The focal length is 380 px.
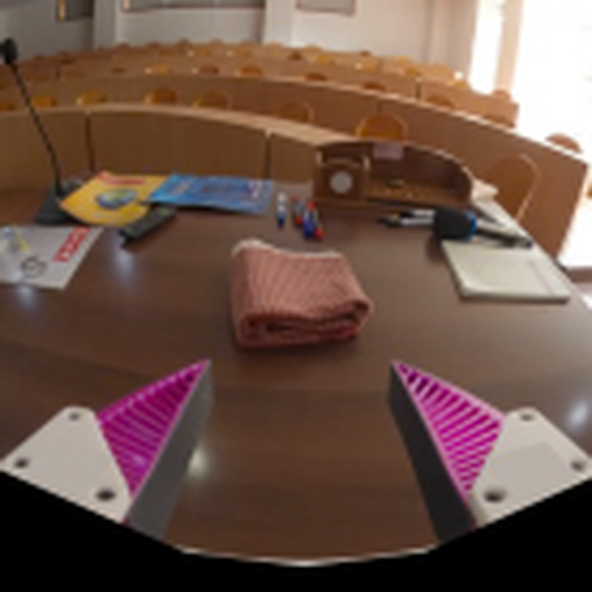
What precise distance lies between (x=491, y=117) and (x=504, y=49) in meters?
2.585

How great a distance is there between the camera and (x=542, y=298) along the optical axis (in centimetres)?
60.5

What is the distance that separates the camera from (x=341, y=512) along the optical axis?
0.324m

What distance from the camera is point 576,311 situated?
579 millimetres

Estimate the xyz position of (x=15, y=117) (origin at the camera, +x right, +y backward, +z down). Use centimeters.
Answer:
(-258.8, -237.2, -144.0)

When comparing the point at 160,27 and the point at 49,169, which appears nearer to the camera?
the point at 49,169

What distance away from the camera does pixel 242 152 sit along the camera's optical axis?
2.172 meters

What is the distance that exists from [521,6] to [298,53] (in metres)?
3.636

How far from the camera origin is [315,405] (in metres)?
0.431

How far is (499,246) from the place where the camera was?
74.9 cm

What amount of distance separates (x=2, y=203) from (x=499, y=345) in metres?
3.729

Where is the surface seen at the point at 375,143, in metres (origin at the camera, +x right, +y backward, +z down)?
(0.201, -0.875, -0.378)

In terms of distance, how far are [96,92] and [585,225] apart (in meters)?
5.632

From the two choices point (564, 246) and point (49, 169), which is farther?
point (49, 169)

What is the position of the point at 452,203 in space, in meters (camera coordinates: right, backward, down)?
(0.393, -0.862, -0.219)

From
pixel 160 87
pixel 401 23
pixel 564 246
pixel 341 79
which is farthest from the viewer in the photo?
pixel 401 23

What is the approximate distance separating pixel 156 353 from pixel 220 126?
2061 millimetres

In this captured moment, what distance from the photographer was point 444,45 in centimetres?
568.0

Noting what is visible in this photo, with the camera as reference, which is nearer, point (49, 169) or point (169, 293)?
point (169, 293)

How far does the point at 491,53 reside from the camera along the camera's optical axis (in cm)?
480.6

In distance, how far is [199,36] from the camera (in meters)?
5.890

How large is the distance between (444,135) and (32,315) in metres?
2.946

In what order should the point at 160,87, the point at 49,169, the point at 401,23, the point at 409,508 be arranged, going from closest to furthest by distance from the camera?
the point at 409,508, the point at 49,169, the point at 160,87, the point at 401,23
